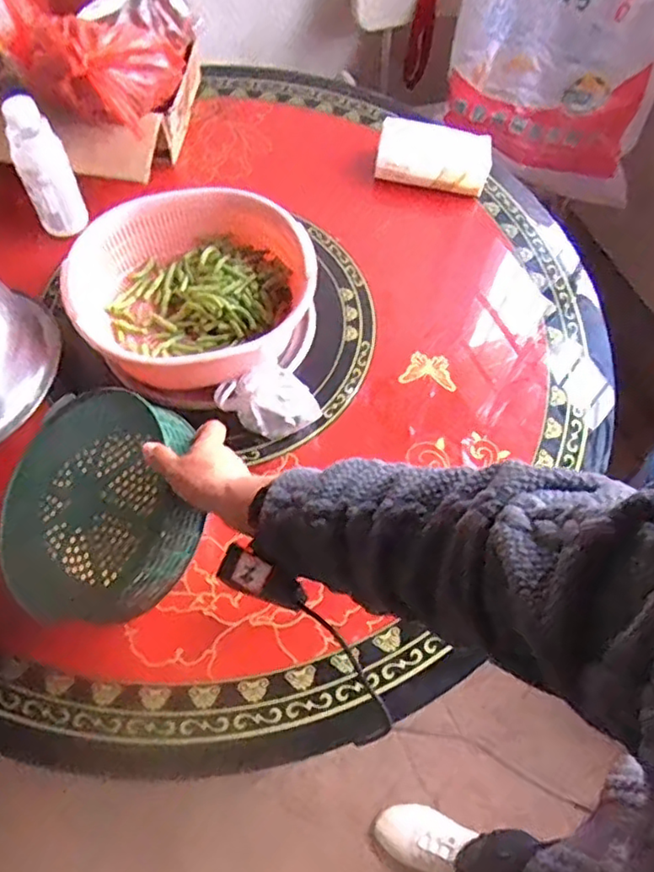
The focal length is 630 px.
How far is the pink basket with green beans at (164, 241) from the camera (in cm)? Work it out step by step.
Edge pixels: (60, 287), (317, 287)
Physical size ~ 34.3 cm
Size in the image = 317 - 60 = 257 px
Distance = focal length * physical size / size in the image = 630 * 34.3 / 257 = 84.1 cm
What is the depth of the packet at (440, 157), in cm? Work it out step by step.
Edge pixels: (378, 146), (492, 167)
Physical size ~ 18.4 cm
Size in the image = sqrt((492 - 378)**2 + (167 - 146)**2) = 116 px
Distance = focal length * physical size / size in the image = 630 * 18.4 / 116 = 99.9 cm
